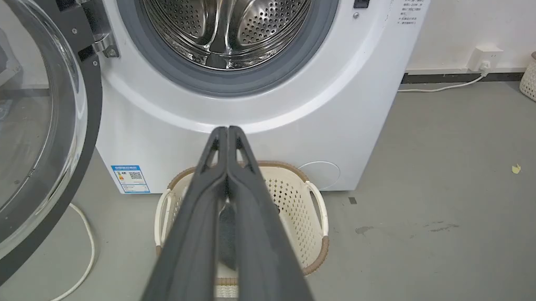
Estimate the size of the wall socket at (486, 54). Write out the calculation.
Physical span ≈ 11.8 cm
Opposite edges: (478, 71), (492, 44)
Span in the image = √((492 − 478)² + (71 − 44)²) = 30 px
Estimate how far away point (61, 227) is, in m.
0.630
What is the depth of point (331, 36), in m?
0.411
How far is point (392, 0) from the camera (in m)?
0.356
